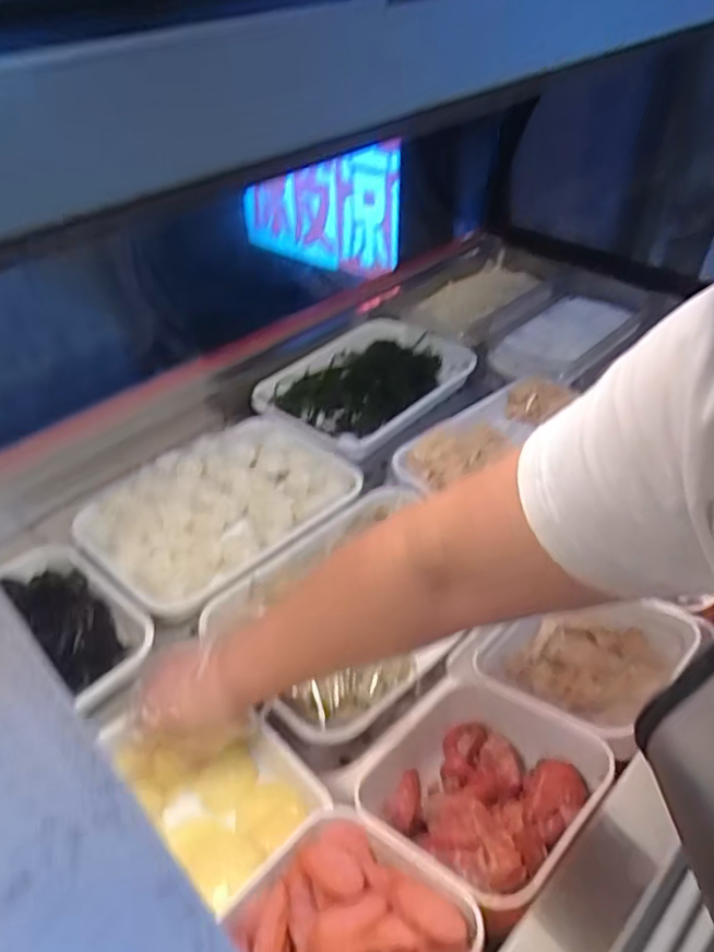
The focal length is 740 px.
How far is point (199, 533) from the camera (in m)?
0.81
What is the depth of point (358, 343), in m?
1.00
